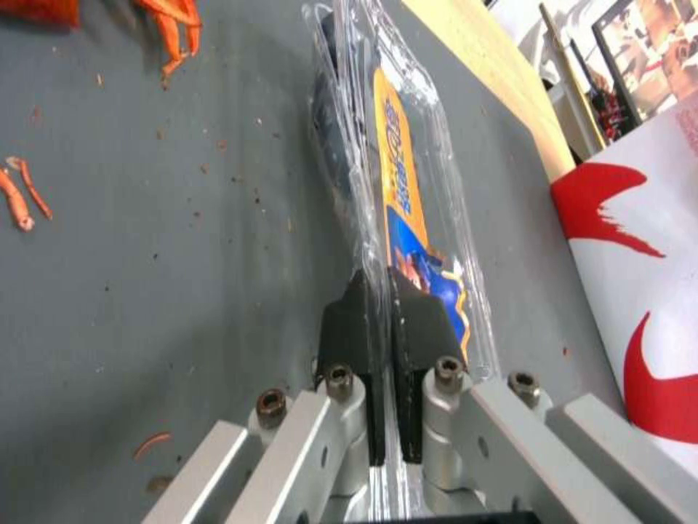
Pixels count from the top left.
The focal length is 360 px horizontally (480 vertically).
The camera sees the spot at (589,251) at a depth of 43.7 cm.
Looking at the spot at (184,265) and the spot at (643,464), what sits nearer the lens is the spot at (643,464).
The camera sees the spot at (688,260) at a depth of 35.3 cm.
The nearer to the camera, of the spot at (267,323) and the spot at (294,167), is the spot at (267,323).
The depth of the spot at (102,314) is 10.0 cm.
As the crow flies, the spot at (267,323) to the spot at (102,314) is 5.3 cm.
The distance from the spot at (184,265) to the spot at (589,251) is 47.8 cm.
